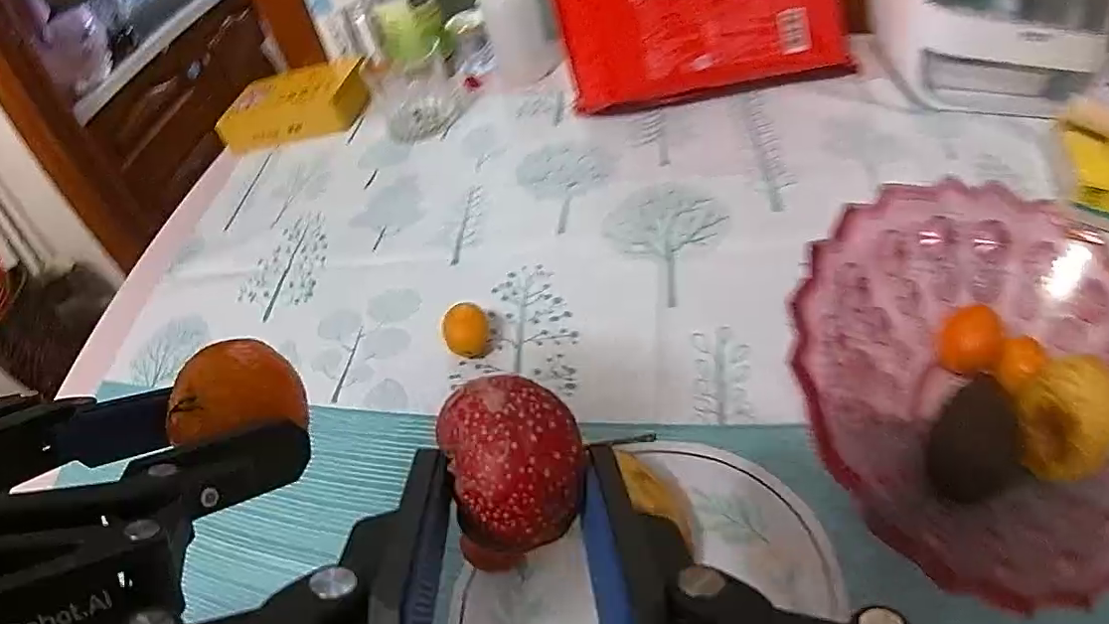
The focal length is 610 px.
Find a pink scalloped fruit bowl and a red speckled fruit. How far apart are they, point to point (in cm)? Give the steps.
Pink scalloped fruit bowl: at (899, 262), depth ≈ 32.5 cm
Red speckled fruit: at (513, 441), depth ≈ 10.9 cm
Gap across the image ≈ 24.8 cm
Depth gap = 32.5 - 10.9 = 21.6 cm
Straight-line distance = √(gap across the image² + depth gap²) = √(24.8² + 21.6²) = 32.9 cm
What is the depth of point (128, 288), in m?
0.571
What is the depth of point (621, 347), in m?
0.384
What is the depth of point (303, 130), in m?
0.662
